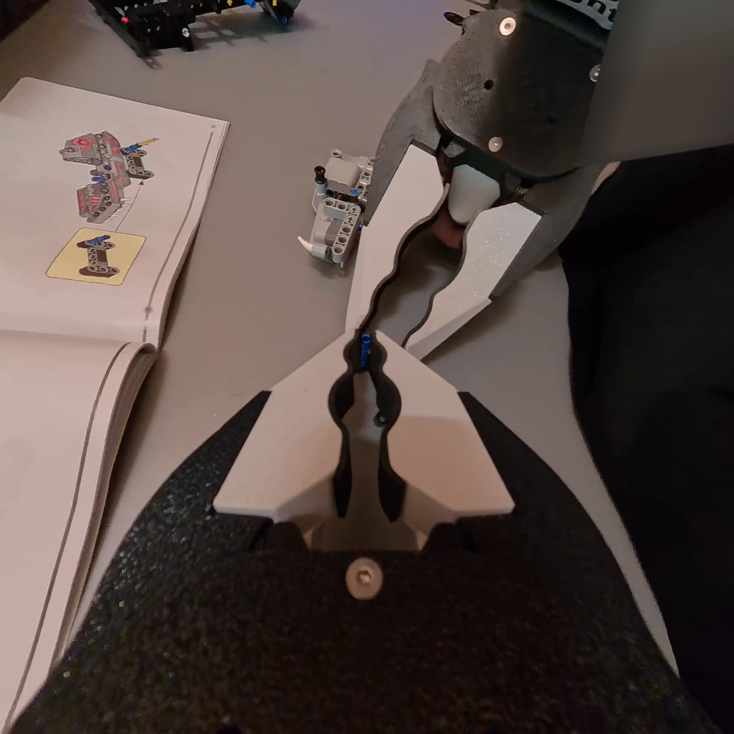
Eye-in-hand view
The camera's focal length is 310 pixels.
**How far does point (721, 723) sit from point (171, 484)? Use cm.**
Approximately 24.6cm.

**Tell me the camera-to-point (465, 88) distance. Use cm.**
13.0cm or so.

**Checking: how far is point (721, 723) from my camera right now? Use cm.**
Point (721, 723) sits about 13.4cm away.

